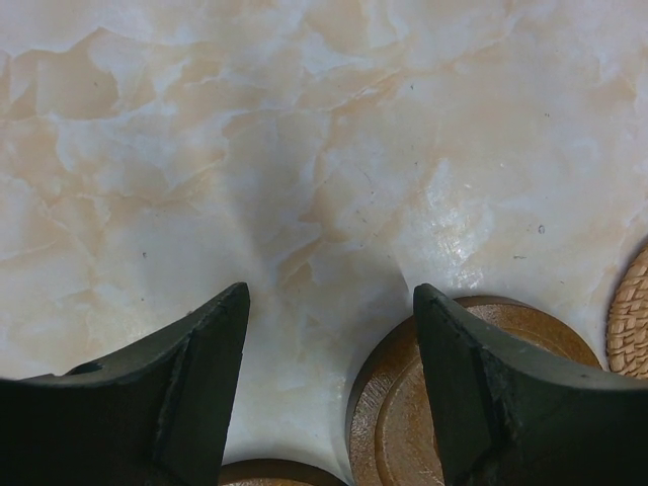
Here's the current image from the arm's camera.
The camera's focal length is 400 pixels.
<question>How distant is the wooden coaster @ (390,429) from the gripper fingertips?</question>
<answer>5.8 centimetres</answer>
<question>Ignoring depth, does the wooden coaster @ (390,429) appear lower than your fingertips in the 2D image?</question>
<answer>yes</answer>
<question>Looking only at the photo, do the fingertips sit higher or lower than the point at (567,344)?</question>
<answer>higher</answer>
